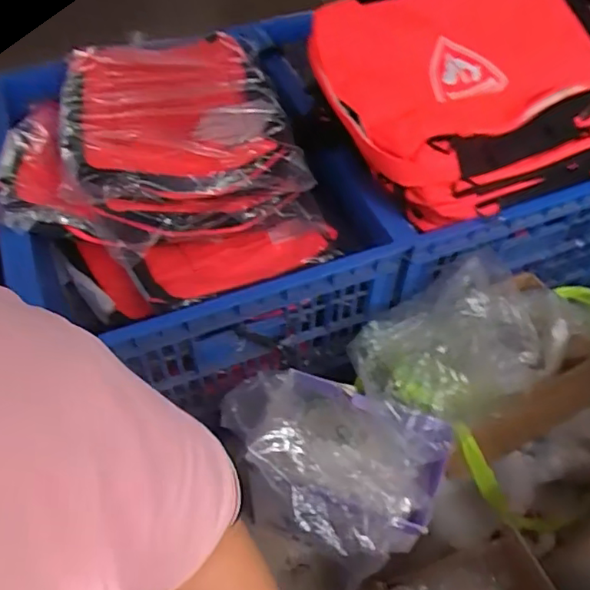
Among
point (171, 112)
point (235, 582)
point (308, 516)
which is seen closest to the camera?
point (235, 582)

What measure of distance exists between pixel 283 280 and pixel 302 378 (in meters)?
0.17

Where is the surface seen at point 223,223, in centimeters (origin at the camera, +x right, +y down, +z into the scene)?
(-12.2, -12.4, 101.2)

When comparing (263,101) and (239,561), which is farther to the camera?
(263,101)

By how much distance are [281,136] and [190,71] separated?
12.86 inches

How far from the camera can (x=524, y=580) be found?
0.89m

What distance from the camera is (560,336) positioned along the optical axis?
1092mm

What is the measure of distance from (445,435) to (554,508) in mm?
441

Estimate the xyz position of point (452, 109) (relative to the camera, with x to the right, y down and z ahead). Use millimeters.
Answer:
(271, -321, 1017)

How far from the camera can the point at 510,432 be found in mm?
1146

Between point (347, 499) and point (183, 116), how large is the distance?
2.356 feet

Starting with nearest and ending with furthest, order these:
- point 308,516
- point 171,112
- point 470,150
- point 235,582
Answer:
point 235,582, point 308,516, point 470,150, point 171,112

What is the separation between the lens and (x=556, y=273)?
4.517 ft

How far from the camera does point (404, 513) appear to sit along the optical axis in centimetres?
83.9

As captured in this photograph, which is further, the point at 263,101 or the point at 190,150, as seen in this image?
the point at 263,101

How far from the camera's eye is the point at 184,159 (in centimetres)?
100.8

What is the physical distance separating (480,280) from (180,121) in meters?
0.61

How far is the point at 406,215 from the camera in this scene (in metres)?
1.06

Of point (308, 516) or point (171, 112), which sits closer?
point (308, 516)

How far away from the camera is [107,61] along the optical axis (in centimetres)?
126.0

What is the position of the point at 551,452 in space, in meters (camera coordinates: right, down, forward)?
(0.534, 0.329, 1.226)

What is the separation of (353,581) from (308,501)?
15.2 cm

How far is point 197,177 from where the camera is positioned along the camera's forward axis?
38.44 inches
